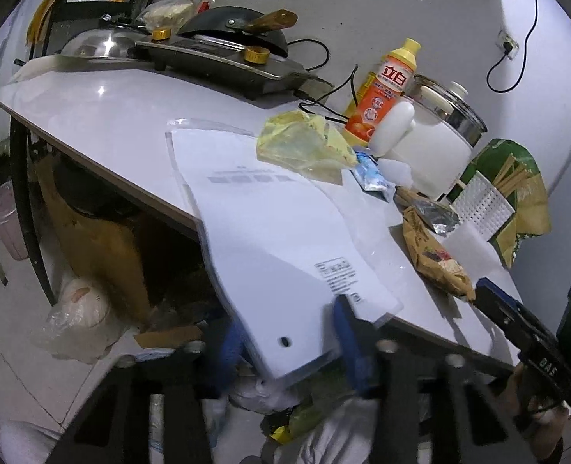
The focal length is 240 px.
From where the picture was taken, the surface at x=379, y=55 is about 55 centimetres away.
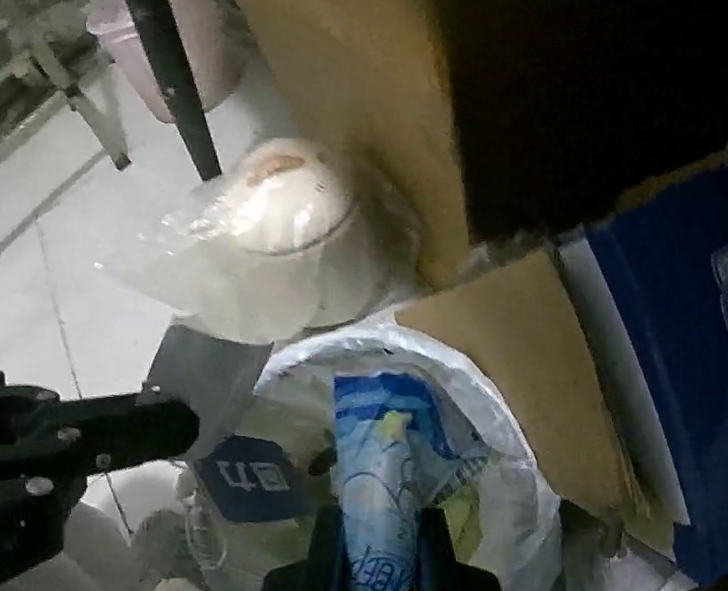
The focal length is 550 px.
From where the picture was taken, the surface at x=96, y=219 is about 92 centimetres away.
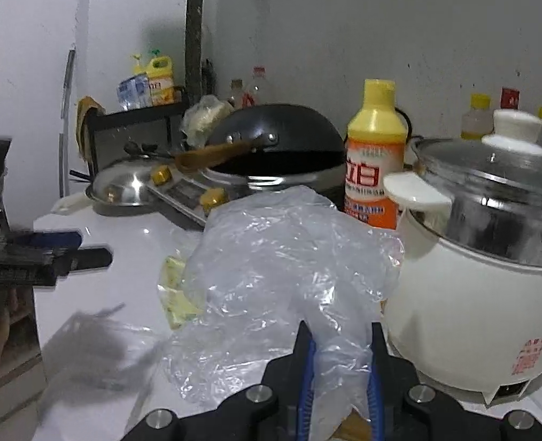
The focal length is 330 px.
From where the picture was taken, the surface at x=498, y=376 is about 18 centimetres away.
